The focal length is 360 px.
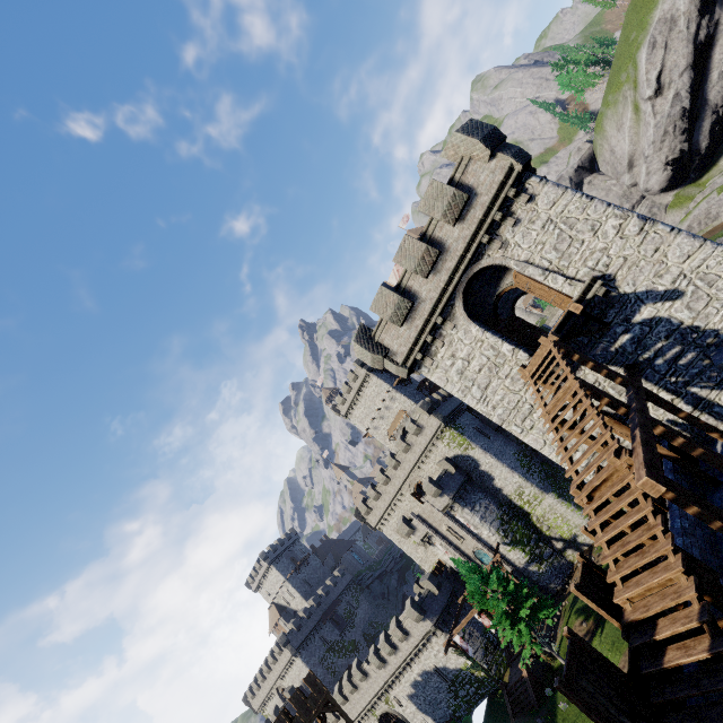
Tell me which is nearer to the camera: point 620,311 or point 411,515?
point 620,311

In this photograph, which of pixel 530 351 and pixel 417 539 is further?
pixel 417 539

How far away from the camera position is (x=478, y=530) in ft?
137

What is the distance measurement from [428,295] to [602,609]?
12611 millimetres

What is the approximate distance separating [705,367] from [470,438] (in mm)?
33260

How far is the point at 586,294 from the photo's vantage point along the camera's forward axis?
552 inches

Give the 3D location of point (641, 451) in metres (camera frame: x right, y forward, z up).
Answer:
(6.09, 7.88, -1.96)

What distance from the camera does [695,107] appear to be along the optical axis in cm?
5138

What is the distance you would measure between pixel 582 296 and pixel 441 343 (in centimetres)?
598

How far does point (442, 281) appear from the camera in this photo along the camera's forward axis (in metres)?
16.5

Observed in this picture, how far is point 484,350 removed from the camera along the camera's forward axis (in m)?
16.5

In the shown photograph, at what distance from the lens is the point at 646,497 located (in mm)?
7570

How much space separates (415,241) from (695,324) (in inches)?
429

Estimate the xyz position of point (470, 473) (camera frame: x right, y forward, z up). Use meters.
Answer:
(13.53, 44.88, -13.95)

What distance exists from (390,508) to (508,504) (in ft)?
52.4

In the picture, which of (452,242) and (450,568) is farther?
(450,568)

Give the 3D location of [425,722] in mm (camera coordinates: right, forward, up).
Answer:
(7703, 43625, -43557)

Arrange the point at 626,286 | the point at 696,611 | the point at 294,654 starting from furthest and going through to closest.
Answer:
the point at 294,654 > the point at 626,286 > the point at 696,611

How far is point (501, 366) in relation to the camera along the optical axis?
53.2ft

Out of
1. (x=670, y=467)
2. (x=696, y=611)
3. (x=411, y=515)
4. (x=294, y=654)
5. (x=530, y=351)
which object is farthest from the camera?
(x=294, y=654)

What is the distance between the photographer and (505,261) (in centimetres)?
1553

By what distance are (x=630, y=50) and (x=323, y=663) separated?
110065mm

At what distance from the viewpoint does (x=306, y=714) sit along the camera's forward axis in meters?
29.8
